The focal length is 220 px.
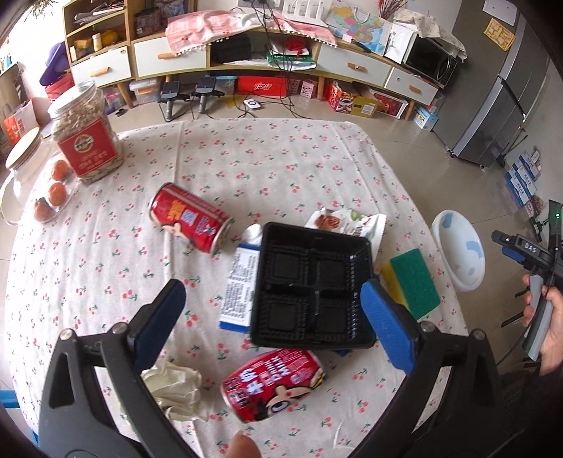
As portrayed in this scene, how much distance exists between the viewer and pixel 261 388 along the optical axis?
0.439 ft

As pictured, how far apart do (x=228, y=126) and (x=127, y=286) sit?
305 millimetres

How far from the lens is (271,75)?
0.98 m

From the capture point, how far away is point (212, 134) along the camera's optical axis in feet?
1.13

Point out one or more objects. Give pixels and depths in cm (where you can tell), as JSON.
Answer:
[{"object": "black tray", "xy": [311, 285], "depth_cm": 18.5}, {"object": "jar", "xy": [86, 136]}, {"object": "blue-and-white wrapper", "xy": [239, 285], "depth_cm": 20.2}, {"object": "green sponge", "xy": [415, 278], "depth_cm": 21.9}, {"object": "red can", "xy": [188, 218], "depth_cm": 20.4}, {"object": "snack bag", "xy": [347, 226], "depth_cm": 28.0}]

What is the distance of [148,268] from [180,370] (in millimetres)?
119

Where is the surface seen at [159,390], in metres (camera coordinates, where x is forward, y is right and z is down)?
(0.115, -0.089, 0.133)

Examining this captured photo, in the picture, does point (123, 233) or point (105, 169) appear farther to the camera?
point (105, 169)

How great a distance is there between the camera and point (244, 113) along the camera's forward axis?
0.94 meters

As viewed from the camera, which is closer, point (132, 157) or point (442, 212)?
point (132, 157)

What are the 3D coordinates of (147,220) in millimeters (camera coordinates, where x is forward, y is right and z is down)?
(241, -157, -1)

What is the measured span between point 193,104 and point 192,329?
1083 millimetres

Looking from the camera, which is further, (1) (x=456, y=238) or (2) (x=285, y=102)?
(2) (x=285, y=102)

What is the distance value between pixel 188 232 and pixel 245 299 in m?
0.09

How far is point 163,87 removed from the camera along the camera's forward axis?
32.26 inches

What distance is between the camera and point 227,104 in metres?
0.97

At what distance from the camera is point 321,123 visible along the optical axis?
0.40 metres

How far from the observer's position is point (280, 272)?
18.8 cm
